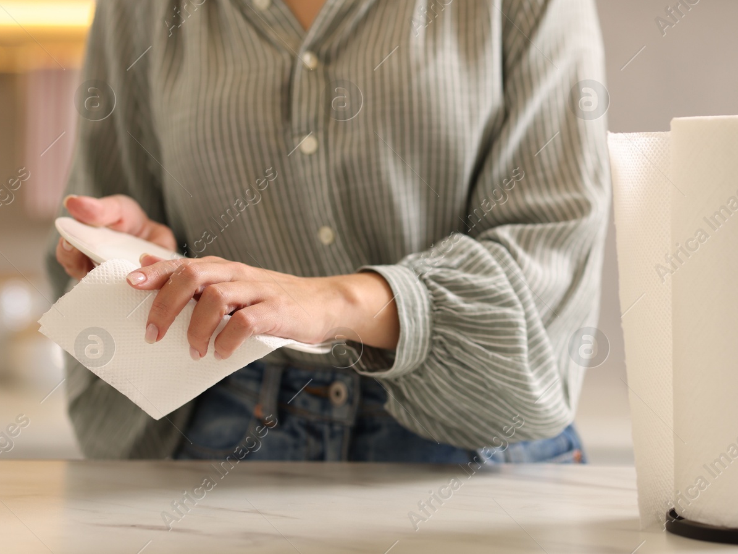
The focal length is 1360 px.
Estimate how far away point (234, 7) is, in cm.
116.1
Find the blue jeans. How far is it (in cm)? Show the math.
Location: (328, 423)
Endpoints: (195, 409), (580, 450)
Size in the image = √((580 - 195)² + (450 - 409)²) = 387 px
Real size ≈ 31.0 cm
Depth = focal length × real size / size in the image = 1360 × 31.0 / 387 = 108.9 cm
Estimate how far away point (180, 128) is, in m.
1.149
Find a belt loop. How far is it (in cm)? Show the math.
Location: (269, 395)
Endpoints: (264, 425), (273, 364)
Size in the image = √((273 - 264)² + (425 - 364)²) = 62 px
Real size ≈ 4.9 cm
Depth = focal length × real size / size in the image = 1360 × 4.9 / 62 = 107.5 cm
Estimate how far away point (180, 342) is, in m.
0.843
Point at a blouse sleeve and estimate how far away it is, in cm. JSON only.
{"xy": [515, 227], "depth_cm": 104.8}
